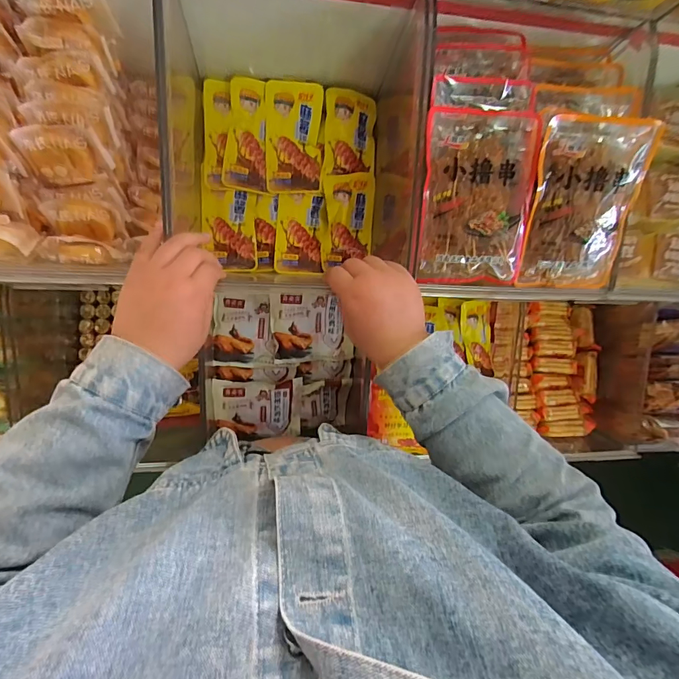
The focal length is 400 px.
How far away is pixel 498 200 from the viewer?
41.2cm

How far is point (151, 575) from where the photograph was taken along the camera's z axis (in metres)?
0.206

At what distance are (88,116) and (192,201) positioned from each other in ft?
0.452

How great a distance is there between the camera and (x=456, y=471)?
367 mm

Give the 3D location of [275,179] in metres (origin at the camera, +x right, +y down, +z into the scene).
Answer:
(-0.084, -0.210, 0.515)

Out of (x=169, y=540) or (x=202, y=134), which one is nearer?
(x=169, y=540)

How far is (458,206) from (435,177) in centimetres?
3.7

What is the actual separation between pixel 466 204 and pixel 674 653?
0.362 m

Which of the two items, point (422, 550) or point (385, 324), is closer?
point (422, 550)

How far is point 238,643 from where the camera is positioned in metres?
0.192

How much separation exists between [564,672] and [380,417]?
45.6 cm

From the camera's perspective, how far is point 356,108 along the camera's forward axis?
0.515 meters

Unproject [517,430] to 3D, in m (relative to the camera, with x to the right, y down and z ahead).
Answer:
(0.161, 0.082, 0.363)

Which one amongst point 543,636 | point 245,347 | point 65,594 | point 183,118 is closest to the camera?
point 543,636

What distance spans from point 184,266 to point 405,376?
22.4 cm

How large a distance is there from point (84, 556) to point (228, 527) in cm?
8.8

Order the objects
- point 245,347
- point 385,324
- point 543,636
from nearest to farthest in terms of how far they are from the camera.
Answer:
point 543,636 < point 385,324 < point 245,347

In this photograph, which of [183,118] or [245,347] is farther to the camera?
[245,347]

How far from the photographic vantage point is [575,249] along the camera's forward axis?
43.5cm

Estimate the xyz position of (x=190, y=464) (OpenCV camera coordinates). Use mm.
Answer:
(-124, 104, 328)

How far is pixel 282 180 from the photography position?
51.6 centimetres

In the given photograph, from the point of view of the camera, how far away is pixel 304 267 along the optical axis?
1.771 feet

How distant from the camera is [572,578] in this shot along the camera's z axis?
23.5 centimetres
